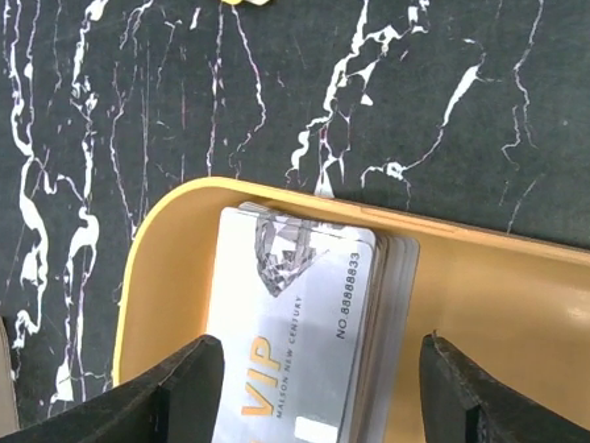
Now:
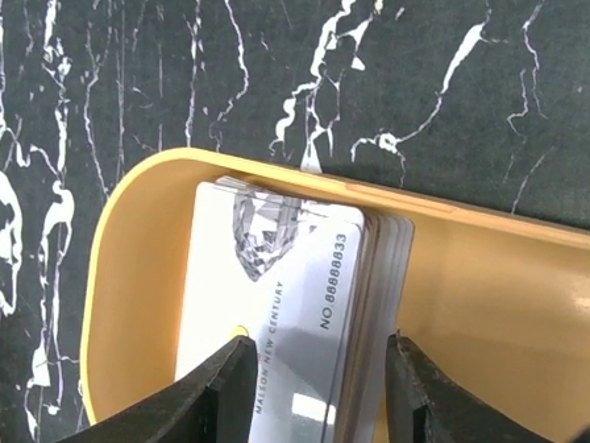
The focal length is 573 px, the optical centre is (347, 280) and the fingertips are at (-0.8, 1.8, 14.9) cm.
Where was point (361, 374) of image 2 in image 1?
[373, 380]
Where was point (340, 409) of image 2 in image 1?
[354, 412]
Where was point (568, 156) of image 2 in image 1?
[556, 181]
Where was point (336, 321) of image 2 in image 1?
[351, 331]
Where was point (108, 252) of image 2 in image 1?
[139, 273]
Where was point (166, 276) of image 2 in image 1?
[192, 293]
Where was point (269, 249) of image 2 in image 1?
[289, 267]
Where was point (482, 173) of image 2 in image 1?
[480, 197]
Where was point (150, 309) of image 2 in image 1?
[177, 324]
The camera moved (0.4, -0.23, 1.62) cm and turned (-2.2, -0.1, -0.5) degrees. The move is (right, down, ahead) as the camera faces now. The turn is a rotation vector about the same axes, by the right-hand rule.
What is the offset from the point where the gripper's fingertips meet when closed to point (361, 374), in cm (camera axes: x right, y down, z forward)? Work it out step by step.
Same point in image 1: (373, 380)
Lens distortion: small, but the point shifts too little to triangulate reliably
Depth ≈ 15.6 cm
Right of the camera = (x - centre x) * depth / focal length = (361 - 347) * 15.6 / 573 = 0.4 cm
Down from the camera = (y - centre y) * depth / focal length = (374 - 280) * 15.6 / 573 = 2.6 cm
From the fingertips = (right, down, depth) - fingertips = (0.4, 2.6, 15.6) - (-0.8, 1.8, 14.9) = (1.2, 0.8, 0.7) cm
Between the fingers? maybe
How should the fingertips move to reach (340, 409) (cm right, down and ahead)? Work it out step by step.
Same point in image 1: (354, 412)
Lens distortion: small
Without the rotation = (354, 412) rotated by (2.2, 0.1, 0.5) degrees = (354, 389)
Parallax in y = 389 - 409 = -20 px
Pixels from centre = 389 - 280 = 109 px
Depth = (focal length * move down - pixels from centre * move ahead) / parallax = (573 * (-0.23) - 109 * 1.62) / (-20) = (-131.79 - 176.58) / (-20) = -308.37 / (-20) = 15.4 cm
Right of the camera = (x - centre x) * depth / focal length = (340 - 347) * 15.4 / 573 = -0.2 cm
Down from the camera = (y - centre y) * depth / focal length = (409 - 280) * 15.4 / 573 = 3.5 cm
From the fingertips = (right, down, depth) - fingertips = (-0.2, 3.5, 15.4) - (-0.8, 1.8, 14.9) = (0.6, 1.7, 0.5) cm
Between the fingers? maybe
